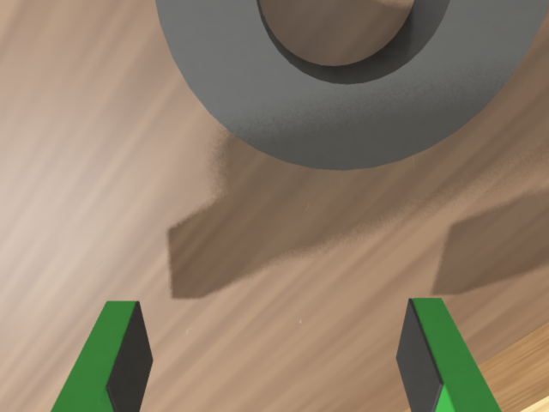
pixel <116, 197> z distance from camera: 10.8 cm
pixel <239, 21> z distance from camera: 7.3 cm
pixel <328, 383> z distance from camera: 13.9 cm
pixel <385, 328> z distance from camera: 12.9 cm
